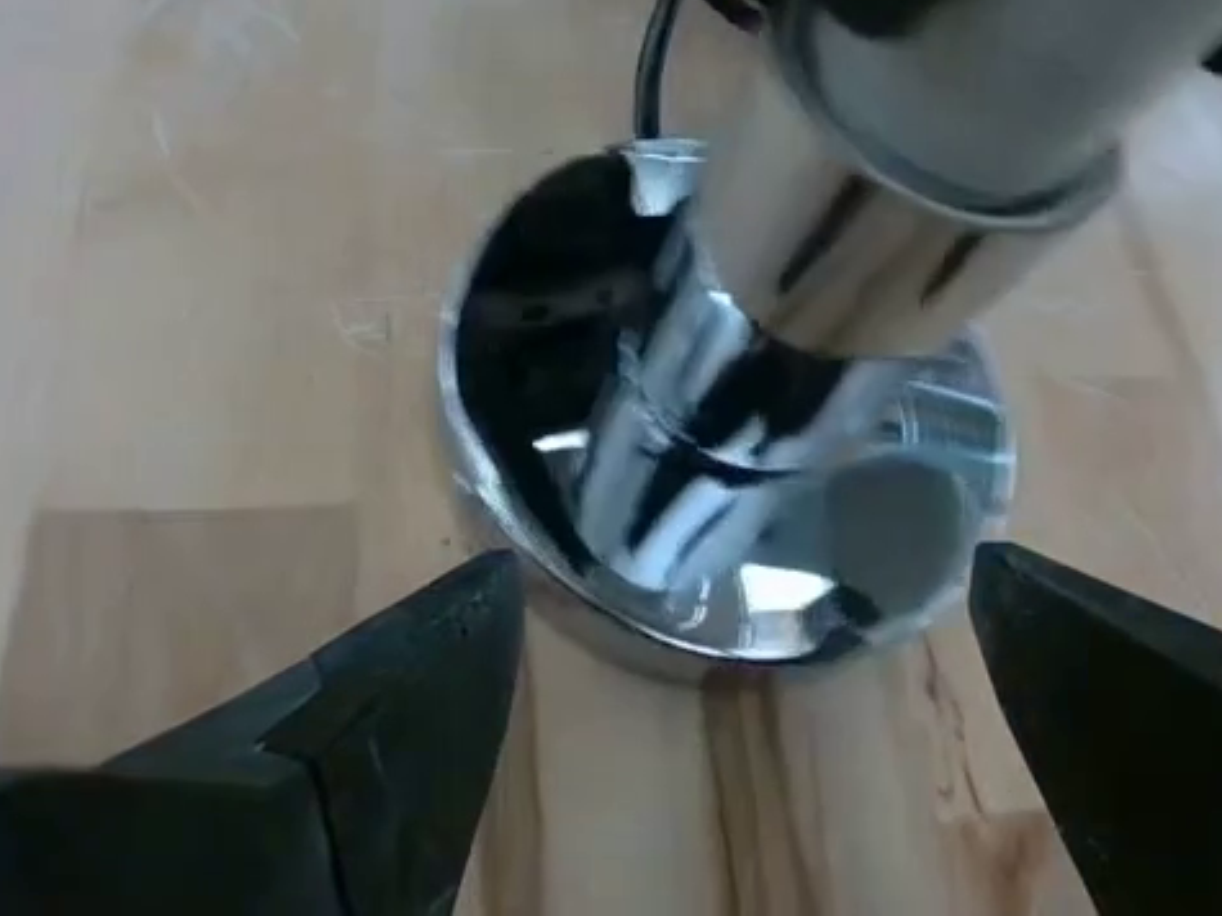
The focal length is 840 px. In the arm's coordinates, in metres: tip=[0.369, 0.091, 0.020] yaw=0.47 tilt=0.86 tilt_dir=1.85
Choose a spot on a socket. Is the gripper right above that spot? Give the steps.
Socket: at (729, 505)
Where the gripper would land: (727, 624)
Gap right in the picture ~ -0.001 m
Gap up in the picture ~ 0.015 m
Picture right, in the arm's axes = (cos(yaw), sin(yaw)) = (cos(0.47), sin(0.47)) = (0.892, 0.453)
Picture up, in the arm's axes = (-sin(yaw), cos(yaw)) = (-0.453, 0.892)
Move = gap right * picture right + gap up * picture up = -0.001 * (0.892, 0.453) + 0.015 * (-0.453, 0.892) = (-0.008, 0.013) m
Goal = tip + move = (0.369, 0.091) + (-0.008, 0.013) = (0.361, 0.104) m
Length of the move = sqrt((-0.008)**2 + 0.013**2) = 0.015 m
Lined up (within 0.02 m)? 0.015 < 0.02, so yes
